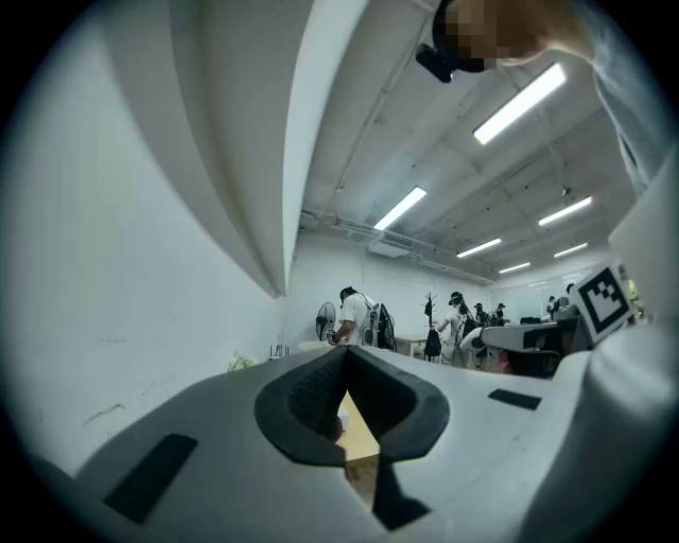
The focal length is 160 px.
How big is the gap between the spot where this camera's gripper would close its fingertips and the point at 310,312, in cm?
340.9

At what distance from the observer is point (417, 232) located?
372.1 cm

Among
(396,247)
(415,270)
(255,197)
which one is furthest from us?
(415,270)

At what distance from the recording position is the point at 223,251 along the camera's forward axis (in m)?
0.43

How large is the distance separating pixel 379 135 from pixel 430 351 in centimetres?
358.8

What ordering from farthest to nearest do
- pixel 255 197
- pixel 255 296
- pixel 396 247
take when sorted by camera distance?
pixel 396 247 > pixel 255 296 > pixel 255 197

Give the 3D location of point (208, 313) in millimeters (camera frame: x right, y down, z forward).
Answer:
(-376, 124, 372)

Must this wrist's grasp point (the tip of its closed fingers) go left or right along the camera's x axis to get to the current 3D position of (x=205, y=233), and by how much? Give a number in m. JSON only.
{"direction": "left", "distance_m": 0.328}

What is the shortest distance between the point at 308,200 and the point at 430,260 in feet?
11.26

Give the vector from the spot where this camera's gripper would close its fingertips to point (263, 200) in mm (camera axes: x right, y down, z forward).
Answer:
(-238, -259, 319)

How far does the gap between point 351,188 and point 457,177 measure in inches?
69.83

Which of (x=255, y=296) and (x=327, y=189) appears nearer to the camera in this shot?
(x=255, y=296)

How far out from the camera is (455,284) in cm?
472.3

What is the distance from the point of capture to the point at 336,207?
2919 mm

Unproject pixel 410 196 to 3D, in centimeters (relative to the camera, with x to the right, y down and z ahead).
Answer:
(95.7, -102.2, 201.9)

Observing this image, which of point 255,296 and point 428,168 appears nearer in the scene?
point 255,296

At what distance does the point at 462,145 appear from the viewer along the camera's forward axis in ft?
5.03

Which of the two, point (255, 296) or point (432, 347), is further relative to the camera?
point (432, 347)

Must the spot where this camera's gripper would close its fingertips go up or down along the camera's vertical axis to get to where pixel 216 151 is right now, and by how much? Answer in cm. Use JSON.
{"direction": "up", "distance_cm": 31.1}

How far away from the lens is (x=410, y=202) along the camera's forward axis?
2112mm

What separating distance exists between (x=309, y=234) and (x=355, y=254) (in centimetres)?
123.2

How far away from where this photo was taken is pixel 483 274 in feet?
15.34

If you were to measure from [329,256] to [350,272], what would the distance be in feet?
2.07

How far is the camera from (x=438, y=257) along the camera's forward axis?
4.14 metres

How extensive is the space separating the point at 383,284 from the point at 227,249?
3818 mm

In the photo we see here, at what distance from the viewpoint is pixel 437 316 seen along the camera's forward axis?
419.3cm

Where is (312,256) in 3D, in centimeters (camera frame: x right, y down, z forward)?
(-66.1, -32.1, 364.7)
